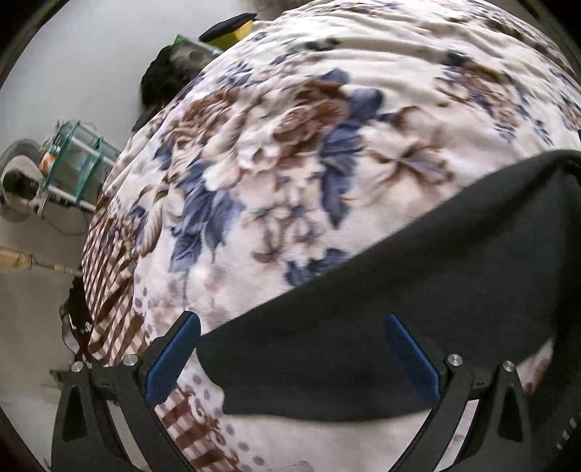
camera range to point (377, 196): 0.155 metres.
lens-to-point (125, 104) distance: 0.822 metres.
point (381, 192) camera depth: 0.155 metres.
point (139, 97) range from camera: 0.835 metres.
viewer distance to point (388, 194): 0.152 metres.
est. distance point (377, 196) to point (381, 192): 0.005 metres.
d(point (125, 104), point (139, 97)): 0.106 metres.
